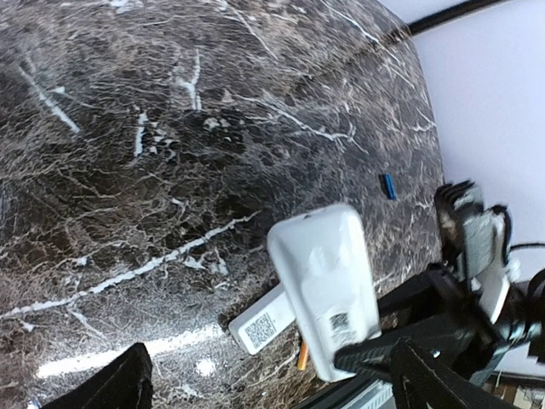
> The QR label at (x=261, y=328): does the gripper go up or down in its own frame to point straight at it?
In the gripper's own frame, pointing straight at the QR label at (x=261, y=328) requires the gripper to move down.
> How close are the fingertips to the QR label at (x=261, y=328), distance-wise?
From the end effector fingertips to the QR label at (x=261, y=328) it is 6.9 in.
